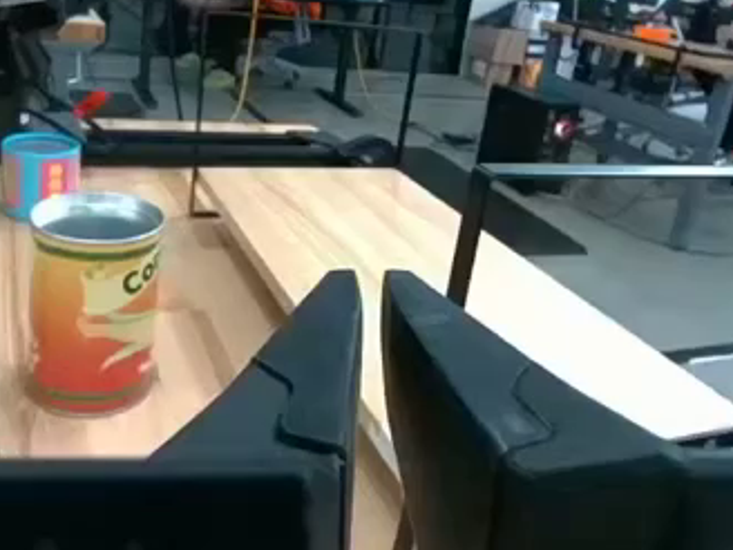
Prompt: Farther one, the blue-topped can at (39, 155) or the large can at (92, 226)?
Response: The blue-topped can.

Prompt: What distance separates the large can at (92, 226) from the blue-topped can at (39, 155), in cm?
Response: 24.0 cm.

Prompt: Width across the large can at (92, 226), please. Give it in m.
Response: 0.060 m.

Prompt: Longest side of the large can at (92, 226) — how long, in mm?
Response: 112 mm.

